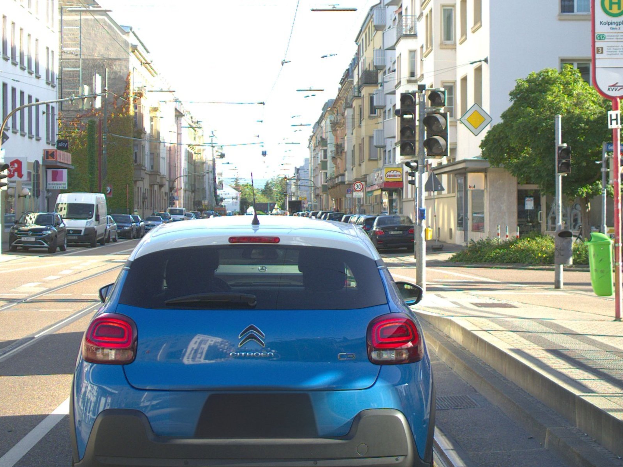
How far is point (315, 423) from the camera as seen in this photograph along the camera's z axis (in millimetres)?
5731

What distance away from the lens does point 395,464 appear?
5748 mm

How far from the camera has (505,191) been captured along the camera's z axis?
158 ft

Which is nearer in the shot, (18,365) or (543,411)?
(543,411)

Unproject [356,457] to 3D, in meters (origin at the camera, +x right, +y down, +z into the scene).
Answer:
(0.19, 0.96, 5.77)

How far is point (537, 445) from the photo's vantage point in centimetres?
877

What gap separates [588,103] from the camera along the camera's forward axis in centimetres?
3878

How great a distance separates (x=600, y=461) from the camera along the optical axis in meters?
7.57

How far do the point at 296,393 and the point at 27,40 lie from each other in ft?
196

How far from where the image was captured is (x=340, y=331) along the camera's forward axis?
5.94 metres

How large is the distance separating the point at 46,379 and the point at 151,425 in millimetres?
6493

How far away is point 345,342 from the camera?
5.91 meters

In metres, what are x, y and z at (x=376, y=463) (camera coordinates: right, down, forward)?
(0.28, 1.00, 5.83)

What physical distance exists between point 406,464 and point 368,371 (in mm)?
441

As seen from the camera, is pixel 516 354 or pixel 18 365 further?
pixel 18 365

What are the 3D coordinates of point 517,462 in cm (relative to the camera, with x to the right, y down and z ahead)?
(127, 140, 823)

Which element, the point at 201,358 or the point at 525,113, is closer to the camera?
the point at 201,358

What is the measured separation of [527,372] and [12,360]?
5.74m

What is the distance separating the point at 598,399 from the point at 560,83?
3292 centimetres

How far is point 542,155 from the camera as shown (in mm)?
39353

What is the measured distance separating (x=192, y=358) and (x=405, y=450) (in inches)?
39.8

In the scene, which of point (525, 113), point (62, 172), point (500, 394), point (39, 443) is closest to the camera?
point (39, 443)

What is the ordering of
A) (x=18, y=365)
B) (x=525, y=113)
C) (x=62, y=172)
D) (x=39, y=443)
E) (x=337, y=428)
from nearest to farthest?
(x=337, y=428), (x=39, y=443), (x=18, y=365), (x=525, y=113), (x=62, y=172)
